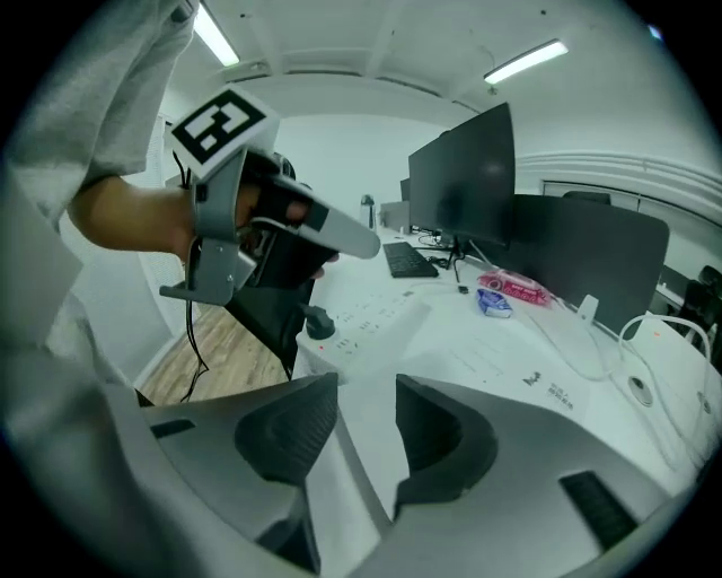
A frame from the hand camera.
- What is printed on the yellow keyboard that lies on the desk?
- The keyboard on the desk is black, not yellow.
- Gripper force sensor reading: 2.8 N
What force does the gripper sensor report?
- 2.8 N
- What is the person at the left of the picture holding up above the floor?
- The person is holding a hand-held gripper device with a black-and-white square marker on it.
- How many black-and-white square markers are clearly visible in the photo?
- There is one black-and-white square marker clearly visible.
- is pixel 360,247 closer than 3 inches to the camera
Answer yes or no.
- no
